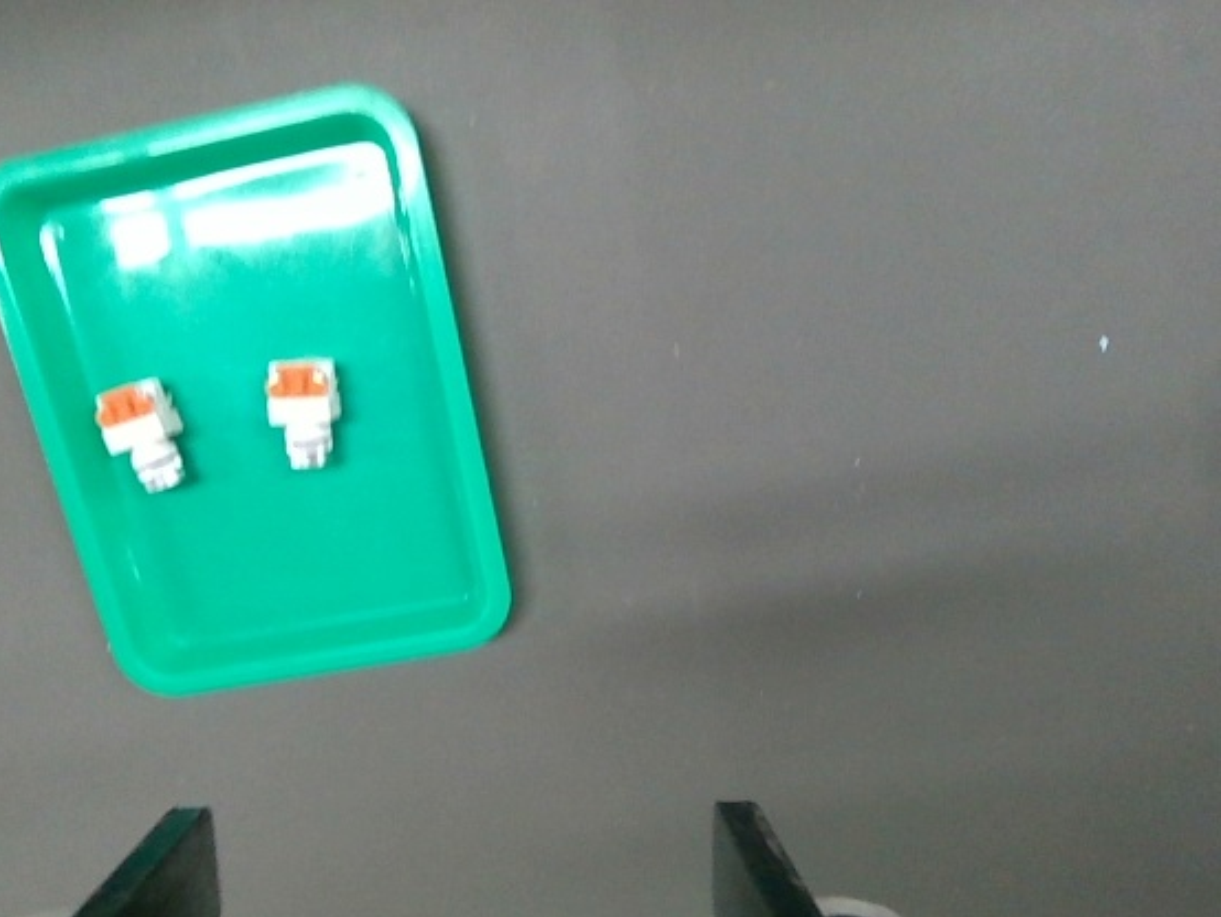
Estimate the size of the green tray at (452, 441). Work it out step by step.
Physical size ≈ 33.1 cm
Edges: (181, 123), (306, 675)
Apparent size = √((306 − 181)² + (675 − 123)²) = 566 px
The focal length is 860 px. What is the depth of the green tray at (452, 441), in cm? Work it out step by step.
Distance = focal length × physical size ÷ apparent size = 860 × 33.1 ÷ 566 = 50.3 cm
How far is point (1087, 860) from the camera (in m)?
0.590
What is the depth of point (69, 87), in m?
0.486
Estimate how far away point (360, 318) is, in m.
0.513
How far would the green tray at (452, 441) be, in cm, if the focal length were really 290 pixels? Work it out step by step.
Distance = focal length × physical size ÷ apparent size = 290 × 33.1 ÷ 566 = 17.0 cm
